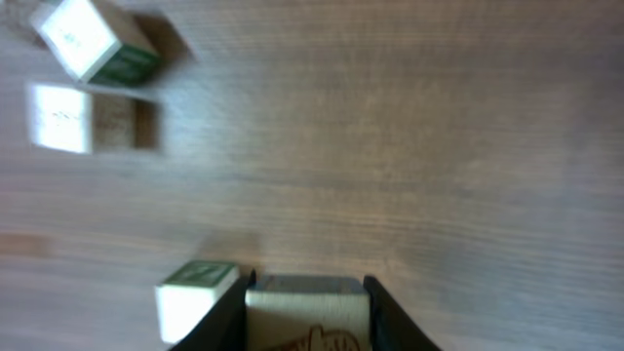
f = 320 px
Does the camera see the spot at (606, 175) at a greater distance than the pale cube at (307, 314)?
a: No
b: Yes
b: Yes
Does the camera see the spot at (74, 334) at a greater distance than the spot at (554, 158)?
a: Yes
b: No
a: Yes
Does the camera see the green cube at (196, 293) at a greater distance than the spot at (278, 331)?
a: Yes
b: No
a: Yes
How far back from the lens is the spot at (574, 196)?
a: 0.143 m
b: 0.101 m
a: 0.143 m
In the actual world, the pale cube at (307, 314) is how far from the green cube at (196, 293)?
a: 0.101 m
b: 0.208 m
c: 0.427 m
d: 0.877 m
a: 0.101 m
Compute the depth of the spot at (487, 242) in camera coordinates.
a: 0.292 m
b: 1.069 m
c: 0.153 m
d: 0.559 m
c: 0.153 m
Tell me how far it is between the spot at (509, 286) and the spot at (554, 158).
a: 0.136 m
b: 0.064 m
b: 0.064 m
